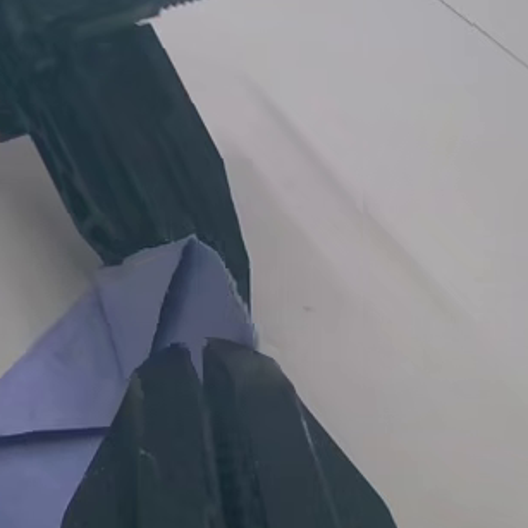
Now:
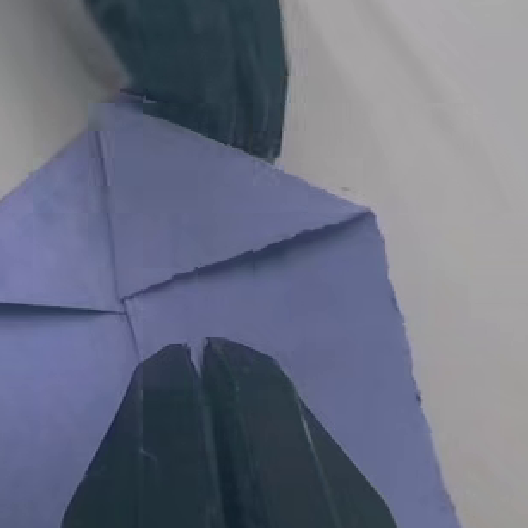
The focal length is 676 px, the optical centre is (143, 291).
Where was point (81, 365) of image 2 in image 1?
hidden
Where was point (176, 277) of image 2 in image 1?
hidden
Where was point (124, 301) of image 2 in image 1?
hidden
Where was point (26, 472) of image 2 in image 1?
out of view
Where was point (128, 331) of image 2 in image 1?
hidden
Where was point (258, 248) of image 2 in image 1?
hidden
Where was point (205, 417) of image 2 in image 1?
on the gripper
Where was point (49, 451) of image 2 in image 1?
out of view
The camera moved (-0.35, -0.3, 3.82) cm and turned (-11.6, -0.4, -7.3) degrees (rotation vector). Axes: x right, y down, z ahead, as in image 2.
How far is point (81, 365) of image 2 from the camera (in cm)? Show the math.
In image 1: hidden, so can't triangulate
Depth ≈ 11.0 cm
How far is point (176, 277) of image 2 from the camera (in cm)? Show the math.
In image 1: hidden, so can't triangulate
Depth ≈ 11.9 cm
